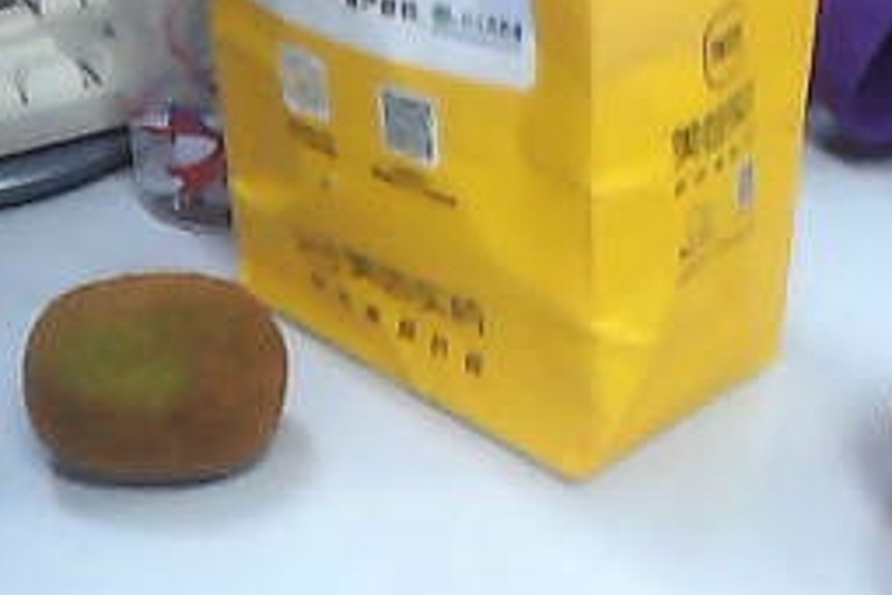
What is the position of the kiwifruit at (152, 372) in m, measured from the camera along the axes x right, y down, z forward? (-0.071, 0.012, 0.414)
